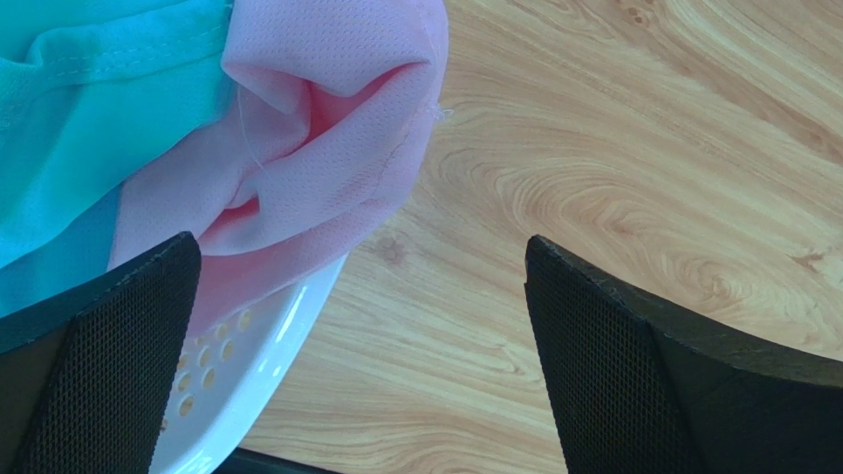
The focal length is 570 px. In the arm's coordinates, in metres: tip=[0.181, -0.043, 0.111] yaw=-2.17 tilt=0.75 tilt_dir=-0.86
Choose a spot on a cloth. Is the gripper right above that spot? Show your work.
Cloth: at (284, 180)
Spot straight below the gripper: (350, 237)
Error right in the image ≈ -0.019 m
Error up in the image ≈ 0.019 m
Image right, in the arm's axes = (cos(yaw), sin(yaw)) = (cos(-2.17), sin(-2.17)) = (-0.564, -0.826)
Image up, in the arm's axes = (-sin(yaw), cos(yaw)) = (0.826, -0.564)
Move = error right · image right + error up · image up = -0.019 · (-0.564, -0.826) + 0.019 · (0.826, -0.564) = (0.026, 0.005) m
New position = tip + move = (0.181, -0.043) + (0.026, 0.005) = (0.207, -0.038) m
Length of the move = √(0.026² + 0.005²) = 0.026 m
Lined up (within 0.02 m)? 0.026 ≥ 0.02, so no
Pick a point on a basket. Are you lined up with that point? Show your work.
Basket: at (237, 359)
Spot straight below the gripper: (350, 237)
Error right in the image ≈ -0.032 m
Error up in the image ≈ -0.040 m
Image right, in the arm's axes = (cos(yaw), sin(yaw)) = (cos(-2.17), sin(-2.17)) = (-0.564, -0.826)
Image up, in the arm's axes = (-sin(yaw), cos(yaw)) = (0.826, -0.564)
Move = error right · image right + error up · image up = -0.032 · (-0.564, -0.826) + (-0.040) · (0.826, -0.564) = (-0.015, 0.049) m
New position = tip + move = (0.181, -0.043) + (-0.015, 0.049) = (0.166, 0.006) m
Length of the move = √((-0.015)² + 0.049²) = 0.051 m
Lined up (within 0.02 m)? 0.051 ≥ 0.02, so no
